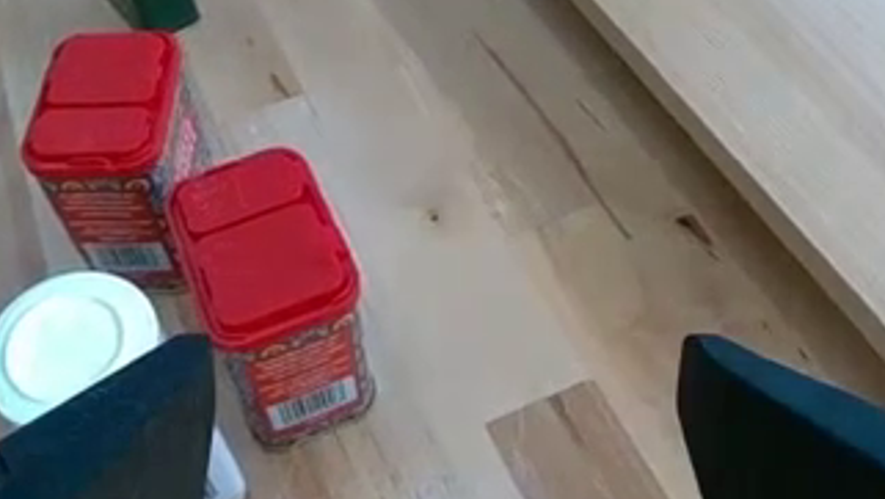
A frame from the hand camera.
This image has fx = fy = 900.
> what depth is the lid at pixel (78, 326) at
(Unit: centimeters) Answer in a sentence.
The lid at pixel (78, 326) has a depth from the camera of 22.3 cm.
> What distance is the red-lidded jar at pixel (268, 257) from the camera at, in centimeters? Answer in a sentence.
The distance from the camera to the red-lidded jar at pixel (268, 257) is 26.3 cm.
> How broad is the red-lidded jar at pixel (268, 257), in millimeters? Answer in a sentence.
The span of the red-lidded jar at pixel (268, 257) from edge to edge is 46 mm.
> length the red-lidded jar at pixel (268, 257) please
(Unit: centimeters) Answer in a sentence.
The span of the red-lidded jar at pixel (268, 257) along its longest direction is 9.7 cm.
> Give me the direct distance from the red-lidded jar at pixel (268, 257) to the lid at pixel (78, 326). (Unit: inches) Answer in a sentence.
distance from the red-lidded jar at pixel (268, 257) to the lid at pixel (78, 326) is roughly 2.4 in
